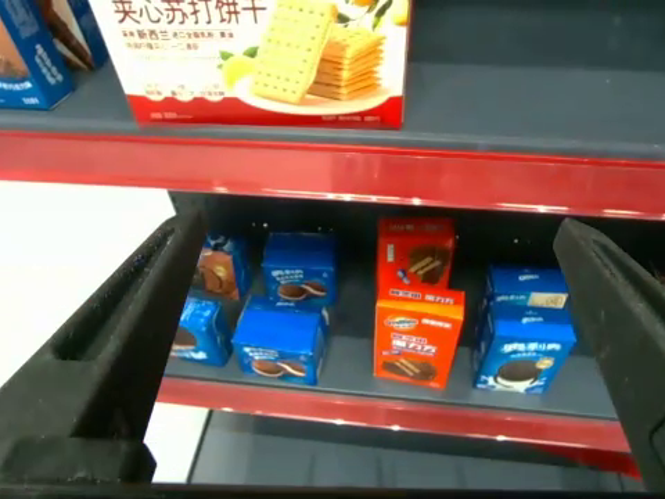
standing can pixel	not visible
depth of the red shelf rail at <358, 165>	34.2 cm
distance pixel <398, 297> to pixel <529, 277>	18.6 cm
